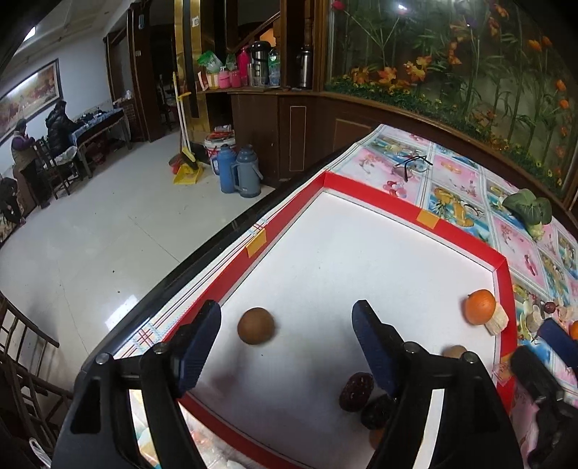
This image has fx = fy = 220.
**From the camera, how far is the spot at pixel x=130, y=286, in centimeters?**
approximately 104.9 centimeters

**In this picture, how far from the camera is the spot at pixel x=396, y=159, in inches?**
approximately 14.8 inches

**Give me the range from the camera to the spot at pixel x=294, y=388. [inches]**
approximately 4.9 inches

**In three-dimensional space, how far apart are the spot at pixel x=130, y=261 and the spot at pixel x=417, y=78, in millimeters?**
approximately 1998 millimeters

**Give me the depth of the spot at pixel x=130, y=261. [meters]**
approximately 1.169 meters

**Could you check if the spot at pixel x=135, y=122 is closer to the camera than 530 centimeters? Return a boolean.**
true

